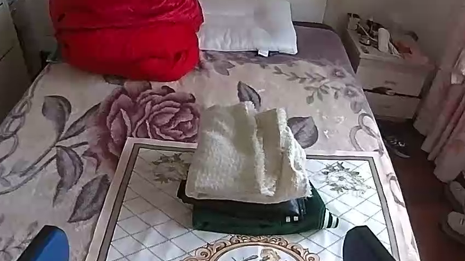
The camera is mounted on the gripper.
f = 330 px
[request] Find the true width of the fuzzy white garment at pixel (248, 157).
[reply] About 26 cm
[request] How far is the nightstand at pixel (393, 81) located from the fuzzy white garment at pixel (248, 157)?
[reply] About 133 cm
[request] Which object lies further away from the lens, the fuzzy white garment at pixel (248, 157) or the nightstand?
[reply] The nightstand
